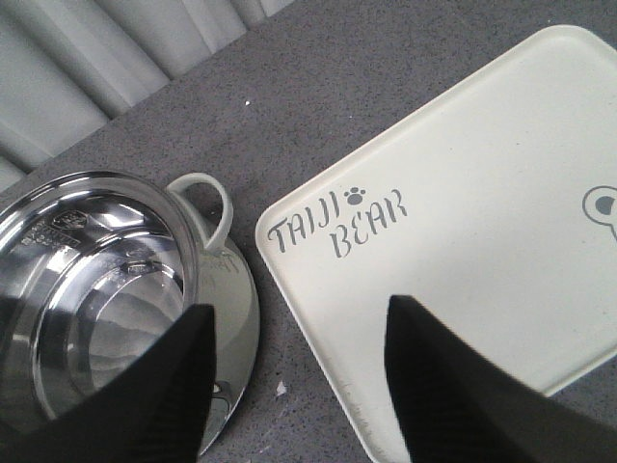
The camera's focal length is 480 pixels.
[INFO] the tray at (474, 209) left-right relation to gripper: Right.
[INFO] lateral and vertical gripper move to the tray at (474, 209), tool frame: Right: 16 centimeters, down: 9 centimeters.
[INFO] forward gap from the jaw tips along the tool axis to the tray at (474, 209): 29 centimeters.
